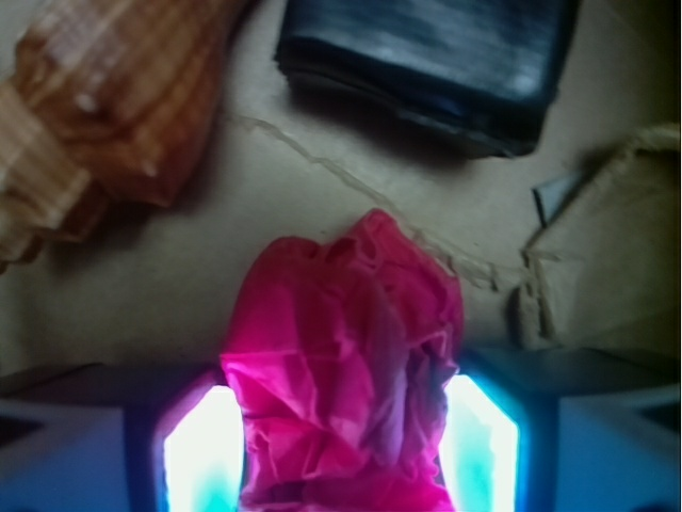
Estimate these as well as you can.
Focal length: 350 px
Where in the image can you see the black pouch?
(426,52)
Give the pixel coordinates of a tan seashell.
(96,118)
